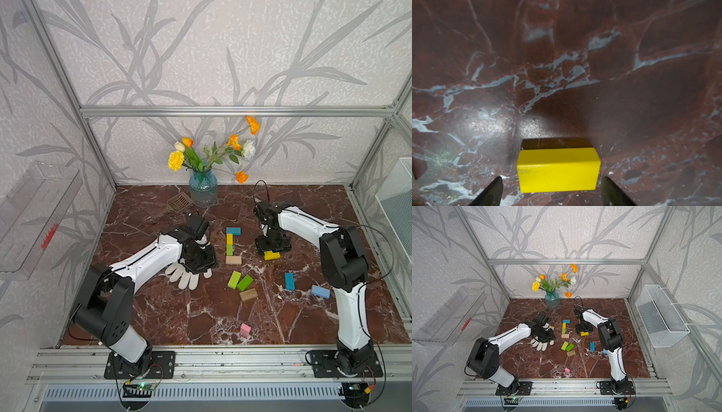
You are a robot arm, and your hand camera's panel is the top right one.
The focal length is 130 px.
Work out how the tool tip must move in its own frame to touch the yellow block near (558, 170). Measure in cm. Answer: 0.4 cm to the right / 1.0 cm up / 0.1 cm forward
